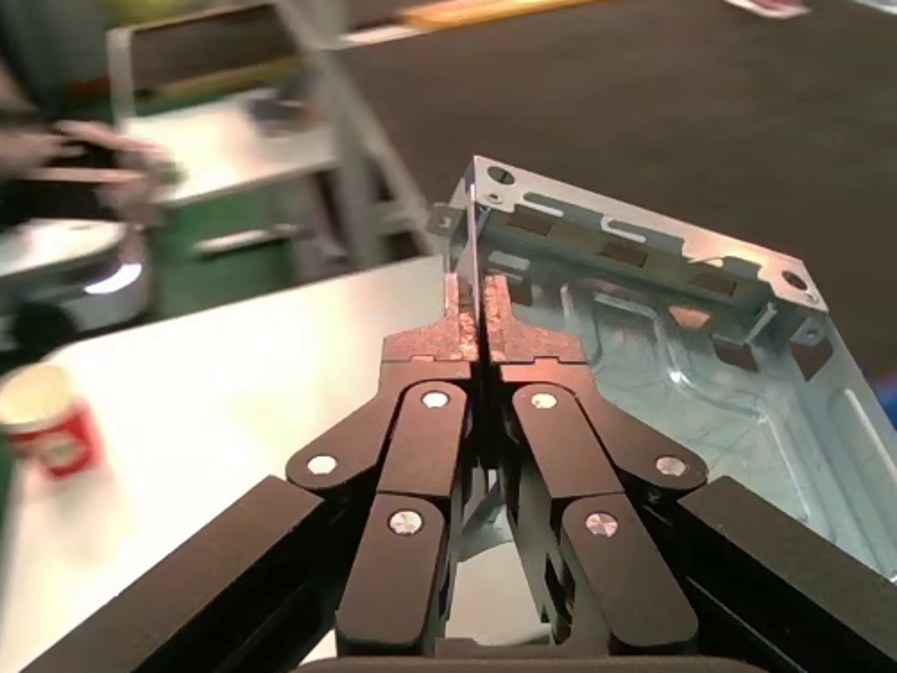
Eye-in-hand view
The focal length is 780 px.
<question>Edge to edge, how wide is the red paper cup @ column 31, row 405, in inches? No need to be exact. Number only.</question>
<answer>3</answer>
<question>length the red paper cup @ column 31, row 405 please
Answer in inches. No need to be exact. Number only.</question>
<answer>5</answer>
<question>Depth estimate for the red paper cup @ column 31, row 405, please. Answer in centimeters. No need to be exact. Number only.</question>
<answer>75</answer>
